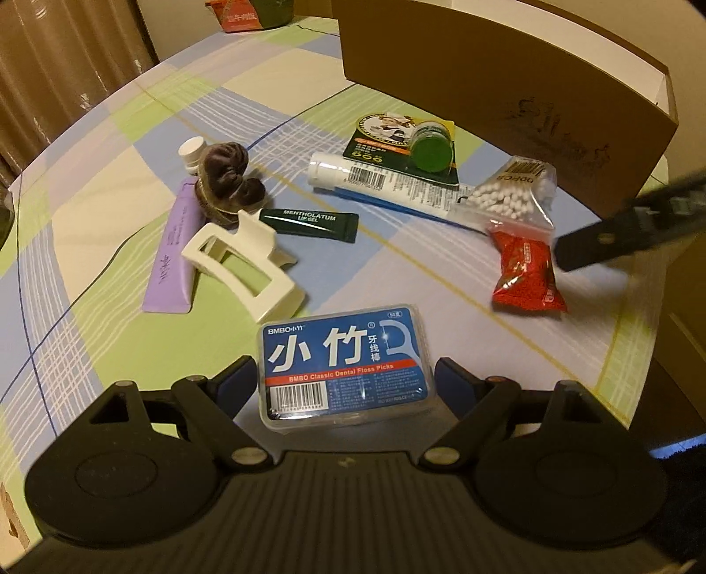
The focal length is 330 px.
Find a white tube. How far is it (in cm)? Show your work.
Pixel: (381, 186)
Endpoints: (308, 169), (453, 203)
Size in the image = √((453 − 308)² + (203 − 169)²) = 149 px
Physical size ≈ 10.8 cm
Depth = focal length × physical size / size in the image = 330 × 10.8 / 149 = 23.9 cm
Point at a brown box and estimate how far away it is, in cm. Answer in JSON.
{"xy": [513, 88], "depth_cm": 20.8}
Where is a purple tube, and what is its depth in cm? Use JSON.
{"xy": [170, 285], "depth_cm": 21.2}
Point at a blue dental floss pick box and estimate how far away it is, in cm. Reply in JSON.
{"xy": [356, 367], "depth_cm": 14.2}
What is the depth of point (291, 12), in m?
0.48
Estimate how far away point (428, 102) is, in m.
0.29
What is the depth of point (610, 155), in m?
0.18
